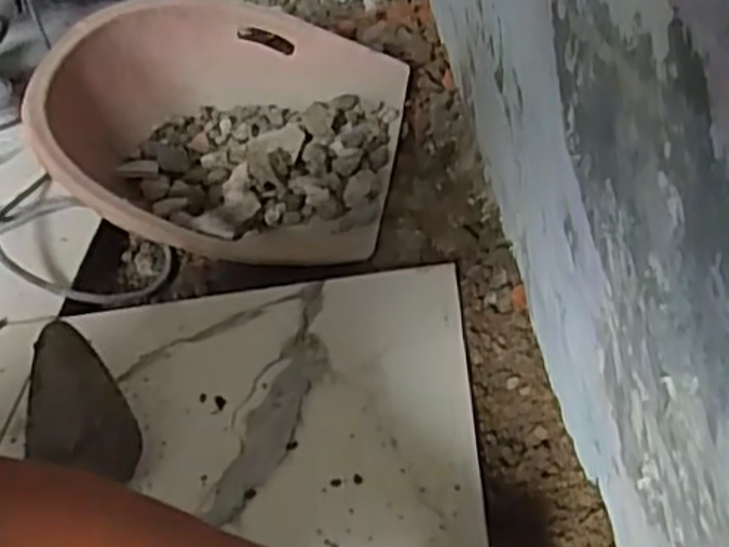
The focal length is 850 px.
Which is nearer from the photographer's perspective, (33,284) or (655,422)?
(655,422)

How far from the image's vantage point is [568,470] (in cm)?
66.1

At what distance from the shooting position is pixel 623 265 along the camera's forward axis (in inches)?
13.32

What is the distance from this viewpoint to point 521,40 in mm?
494

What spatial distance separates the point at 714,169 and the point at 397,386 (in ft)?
1.747

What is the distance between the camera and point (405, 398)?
0.725 meters

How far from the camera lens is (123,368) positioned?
32.28 inches

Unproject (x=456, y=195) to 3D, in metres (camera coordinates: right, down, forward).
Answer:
(0.108, -0.092, 0.983)

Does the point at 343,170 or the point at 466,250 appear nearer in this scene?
the point at 466,250

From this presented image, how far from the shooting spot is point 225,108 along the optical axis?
3.836ft

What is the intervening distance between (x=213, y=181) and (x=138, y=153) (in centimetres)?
12.6

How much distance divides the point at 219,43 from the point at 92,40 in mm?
169

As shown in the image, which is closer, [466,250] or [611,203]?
[611,203]

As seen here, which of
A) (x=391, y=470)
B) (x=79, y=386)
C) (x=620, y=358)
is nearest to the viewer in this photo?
(x=620, y=358)

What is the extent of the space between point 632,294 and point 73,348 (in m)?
0.547

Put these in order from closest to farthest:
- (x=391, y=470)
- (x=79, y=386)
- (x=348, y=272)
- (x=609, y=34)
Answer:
(x=609, y=34)
(x=391, y=470)
(x=79, y=386)
(x=348, y=272)

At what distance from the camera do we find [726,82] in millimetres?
205

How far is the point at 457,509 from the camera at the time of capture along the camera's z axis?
633 mm

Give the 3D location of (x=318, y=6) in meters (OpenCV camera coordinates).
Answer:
(-0.086, -0.502, 1.558)

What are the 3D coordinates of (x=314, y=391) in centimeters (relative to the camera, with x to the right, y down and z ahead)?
(-4.0, 9.7, 74.2)

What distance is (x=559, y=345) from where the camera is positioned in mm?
515

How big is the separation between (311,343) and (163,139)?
46.8cm

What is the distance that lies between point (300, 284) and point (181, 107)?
421mm
